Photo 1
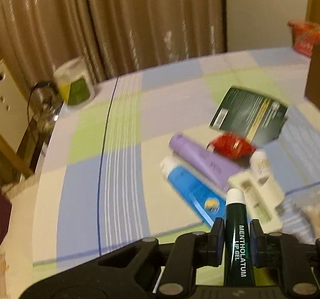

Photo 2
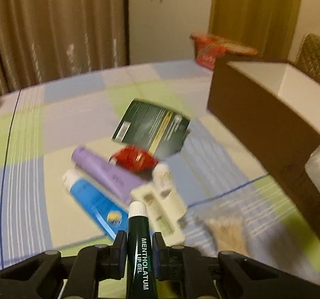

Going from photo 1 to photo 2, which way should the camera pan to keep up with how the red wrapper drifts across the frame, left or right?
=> left
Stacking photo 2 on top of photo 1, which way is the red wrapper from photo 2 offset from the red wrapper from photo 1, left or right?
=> left
